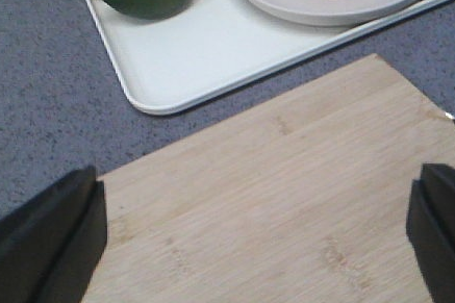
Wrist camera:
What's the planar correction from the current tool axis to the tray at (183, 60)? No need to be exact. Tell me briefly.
Move the gripper 5 cm left and 6 cm down.
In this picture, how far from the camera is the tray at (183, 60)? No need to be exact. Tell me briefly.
42 cm or so.
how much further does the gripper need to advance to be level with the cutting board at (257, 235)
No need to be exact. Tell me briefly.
Around 14 cm to go.
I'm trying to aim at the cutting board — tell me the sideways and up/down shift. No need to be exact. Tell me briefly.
0 cm right and 11 cm down, then it's aligned.
